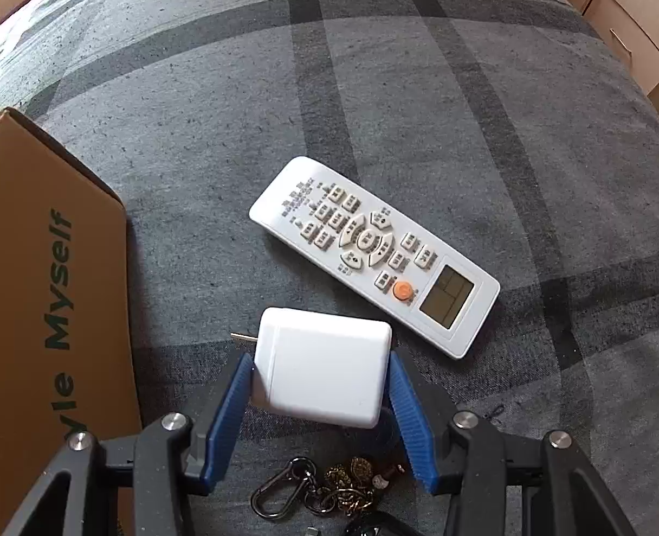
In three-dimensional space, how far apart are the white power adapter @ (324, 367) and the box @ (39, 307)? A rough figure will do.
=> ~120 millimetres
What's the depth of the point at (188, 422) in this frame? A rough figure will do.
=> ~72 millimetres
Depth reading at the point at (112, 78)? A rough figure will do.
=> ~228 millimetres
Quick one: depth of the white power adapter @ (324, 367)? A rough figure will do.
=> ~111 millimetres
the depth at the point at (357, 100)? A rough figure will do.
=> ~202 millimetres
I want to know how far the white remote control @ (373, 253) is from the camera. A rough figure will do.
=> ~161 millimetres
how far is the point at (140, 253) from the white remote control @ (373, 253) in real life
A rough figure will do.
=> ~139 millimetres
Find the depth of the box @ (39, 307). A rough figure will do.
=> ~98 millimetres
